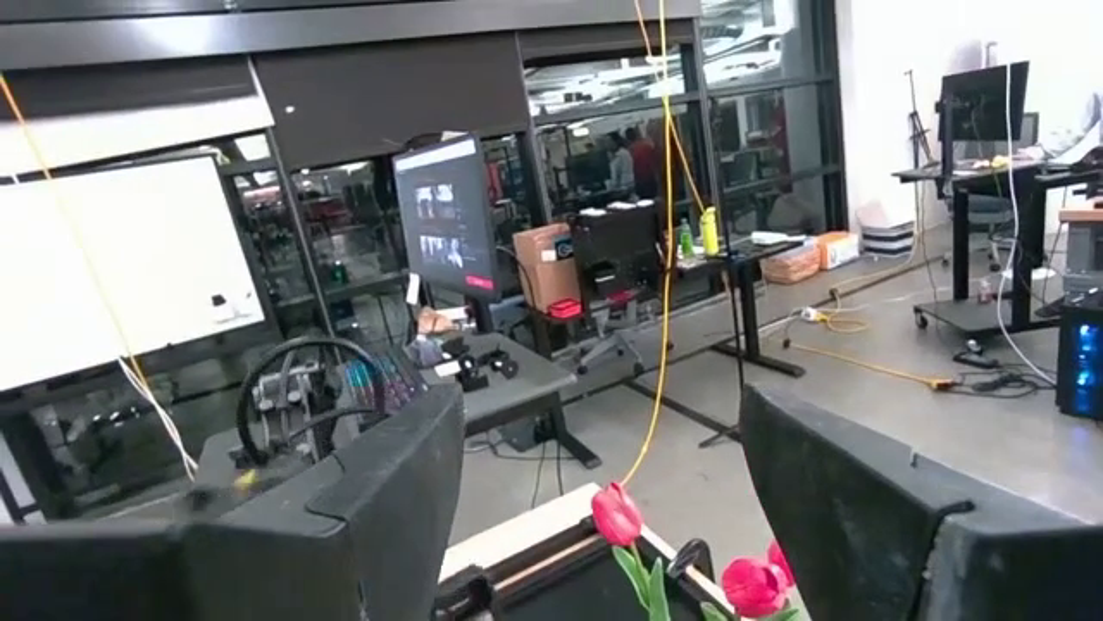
**Question:** I'm wondering whether the red tulip at x=617, y=518 is less wide than 2 inches. Answer yes or no.
**Answer:** yes

**Question:** Let me know the depth of the red tulip at x=617, y=518. I need it in inches.
**Answer:** about 17.4 inches

